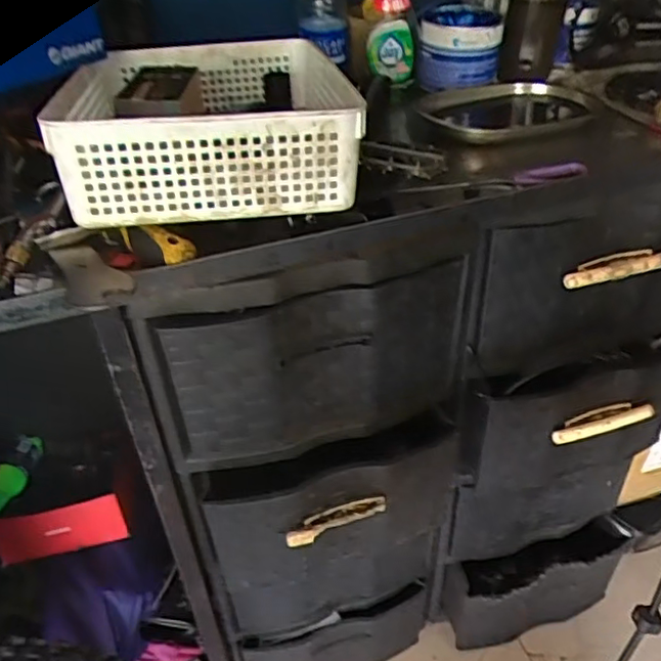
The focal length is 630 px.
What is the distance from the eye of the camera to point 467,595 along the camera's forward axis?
37.88 inches

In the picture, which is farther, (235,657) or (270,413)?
(235,657)

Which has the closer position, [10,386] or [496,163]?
[496,163]

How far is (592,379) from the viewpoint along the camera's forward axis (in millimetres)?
752

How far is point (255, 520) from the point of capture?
0.673 metres

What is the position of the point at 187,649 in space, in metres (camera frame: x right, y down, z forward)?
(-0.243, 0.543, 1.076)

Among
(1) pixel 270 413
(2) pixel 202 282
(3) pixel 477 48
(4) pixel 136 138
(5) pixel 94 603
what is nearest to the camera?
(4) pixel 136 138

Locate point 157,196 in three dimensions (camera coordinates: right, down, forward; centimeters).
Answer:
(-13.4, -10.3, 48.7)

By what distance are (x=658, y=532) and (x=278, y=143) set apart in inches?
44.42

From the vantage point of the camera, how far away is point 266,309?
56.1cm

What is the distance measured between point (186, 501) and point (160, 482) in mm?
49

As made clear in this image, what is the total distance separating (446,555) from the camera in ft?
3.262

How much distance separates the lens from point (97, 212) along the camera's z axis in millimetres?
486

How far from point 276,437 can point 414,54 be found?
19.83 inches

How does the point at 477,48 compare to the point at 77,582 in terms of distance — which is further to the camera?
the point at 77,582

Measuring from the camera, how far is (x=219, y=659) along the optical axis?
3.130 feet

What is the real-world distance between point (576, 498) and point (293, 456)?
0.532m

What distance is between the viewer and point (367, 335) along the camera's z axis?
0.624 meters

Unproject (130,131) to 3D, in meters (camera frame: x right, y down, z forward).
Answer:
(-0.144, -0.143, 0.453)

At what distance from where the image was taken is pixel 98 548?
0.980 m

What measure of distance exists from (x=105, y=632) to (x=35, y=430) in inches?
14.22

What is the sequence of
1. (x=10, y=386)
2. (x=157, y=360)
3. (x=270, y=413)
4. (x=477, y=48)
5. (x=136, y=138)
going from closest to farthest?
(x=136, y=138)
(x=157, y=360)
(x=270, y=413)
(x=477, y=48)
(x=10, y=386)

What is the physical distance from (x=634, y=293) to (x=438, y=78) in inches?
14.26
